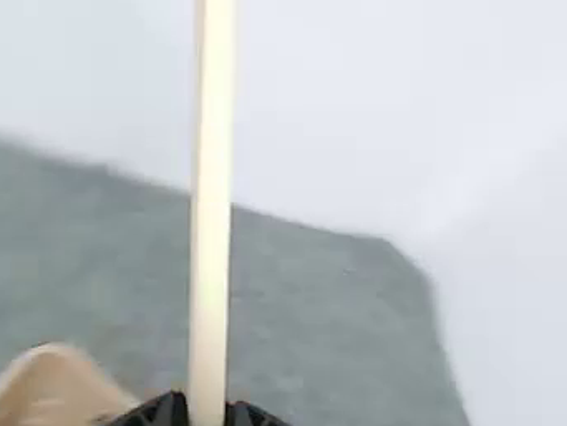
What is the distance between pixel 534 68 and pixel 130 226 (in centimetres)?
34.0

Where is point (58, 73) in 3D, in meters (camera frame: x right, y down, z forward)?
(-0.154, -0.095, 0.523)

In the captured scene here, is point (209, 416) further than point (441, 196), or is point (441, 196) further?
point (441, 196)

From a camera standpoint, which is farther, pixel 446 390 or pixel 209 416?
pixel 446 390

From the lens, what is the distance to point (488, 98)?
62.4 cm

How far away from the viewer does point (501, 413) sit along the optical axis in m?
0.607

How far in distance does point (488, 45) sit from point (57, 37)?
313 millimetres

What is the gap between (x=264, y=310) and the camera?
582 millimetres

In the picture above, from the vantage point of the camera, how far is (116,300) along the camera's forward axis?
511mm

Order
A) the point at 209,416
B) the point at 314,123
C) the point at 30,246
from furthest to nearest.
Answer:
the point at 314,123, the point at 30,246, the point at 209,416

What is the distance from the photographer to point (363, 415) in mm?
564

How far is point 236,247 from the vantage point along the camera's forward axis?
613 millimetres

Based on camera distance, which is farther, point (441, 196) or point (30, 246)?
point (441, 196)

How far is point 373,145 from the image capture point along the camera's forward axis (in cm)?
63.6

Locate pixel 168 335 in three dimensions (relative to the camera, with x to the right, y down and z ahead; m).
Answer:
(-0.081, 0.086, 0.515)

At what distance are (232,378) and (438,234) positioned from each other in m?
0.296

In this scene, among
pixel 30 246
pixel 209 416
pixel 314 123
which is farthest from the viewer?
pixel 314 123

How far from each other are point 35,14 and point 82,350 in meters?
0.216

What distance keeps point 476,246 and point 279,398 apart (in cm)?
26.0

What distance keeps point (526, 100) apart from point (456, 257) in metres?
0.155

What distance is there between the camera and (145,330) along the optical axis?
507 mm

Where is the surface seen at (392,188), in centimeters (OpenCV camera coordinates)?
(9.8, -2.2, 68.3)

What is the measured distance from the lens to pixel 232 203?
2.131 feet
